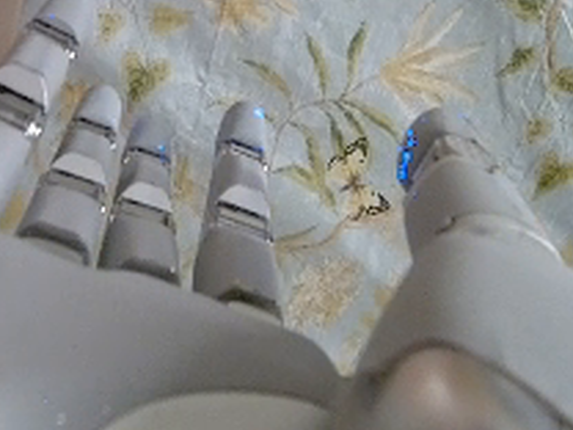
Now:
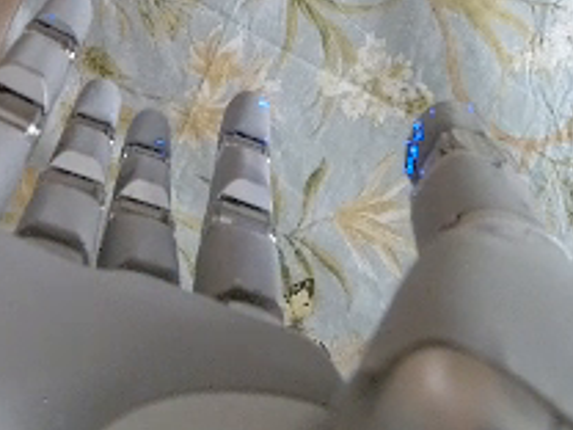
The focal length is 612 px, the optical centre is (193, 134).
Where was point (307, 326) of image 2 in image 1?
[364, 182]
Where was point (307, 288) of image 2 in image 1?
[360, 146]
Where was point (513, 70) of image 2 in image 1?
out of view
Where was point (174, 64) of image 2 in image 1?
out of view
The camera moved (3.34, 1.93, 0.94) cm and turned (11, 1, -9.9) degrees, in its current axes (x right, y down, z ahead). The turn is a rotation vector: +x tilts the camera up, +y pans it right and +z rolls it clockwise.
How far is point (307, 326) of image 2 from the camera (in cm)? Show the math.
In image 1: (364, 182)
Lens distortion: small, but non-square pixels can throw off triangulation
Depth: about 59.8 cm
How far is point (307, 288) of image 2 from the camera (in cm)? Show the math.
In image 1: (360, 146)
Lens distortion: small, but non-square pixels can throw off triangulation
Depth: about 59.2 cm
